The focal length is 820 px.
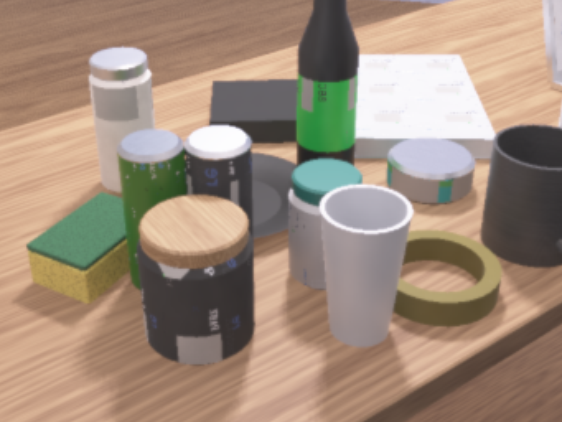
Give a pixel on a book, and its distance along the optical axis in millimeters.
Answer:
(417, 104), 952 millimeters

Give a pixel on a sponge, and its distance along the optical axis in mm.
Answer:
(83, 249), 673 mm

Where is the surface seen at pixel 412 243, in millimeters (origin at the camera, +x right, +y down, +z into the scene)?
(113, 27, 719)

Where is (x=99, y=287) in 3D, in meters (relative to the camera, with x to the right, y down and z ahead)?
(-0.153, 0.064, 0.679)

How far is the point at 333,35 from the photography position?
763 mm

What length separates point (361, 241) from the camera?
0.574m

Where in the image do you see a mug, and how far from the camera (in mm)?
(541,198), 689 mm

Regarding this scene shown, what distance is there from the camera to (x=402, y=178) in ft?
2.645

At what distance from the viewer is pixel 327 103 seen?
2.596ft

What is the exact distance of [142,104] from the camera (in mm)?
779

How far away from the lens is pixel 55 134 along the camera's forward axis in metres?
0.943

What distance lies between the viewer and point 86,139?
93.2 cm

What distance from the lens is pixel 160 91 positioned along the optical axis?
3.438ft
